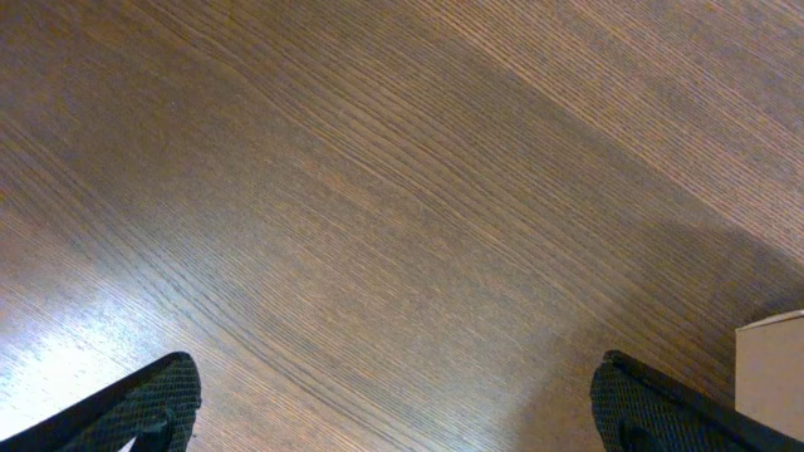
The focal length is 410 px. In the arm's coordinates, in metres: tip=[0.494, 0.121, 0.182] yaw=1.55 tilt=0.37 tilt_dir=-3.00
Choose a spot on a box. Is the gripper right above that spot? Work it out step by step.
Box: pixel (769, 372)
Where the gripper would land: (419, 249)
Error right in the image ~ 0.201 m
Error up in the image ~ -0.059 m
Image right, in the arm's axes = (cos(yaw), sin(yaw)) = (cos(1.55), sin(1.55)) = (0.021, 1.000)
Image up, in the arm's axes = (-sin(yaw), cos(yaw)) = (-1.000, 0.021)
Move = error right * image right + error up * image up = 0.201 * (0.021, 1.000) + (-0.059) * (-1.000, 0.021) = (0.063, 0.200) m
Target = tip + move = (0.494, 0.121) + (0.063, 0.200) = (0.557, 0.321) m
Length of the move = sqrt(0.063**2 + 0.200**2) = 0.210 m
Lined up (within 0.02 m)? 0.210 >= 0.02, so no
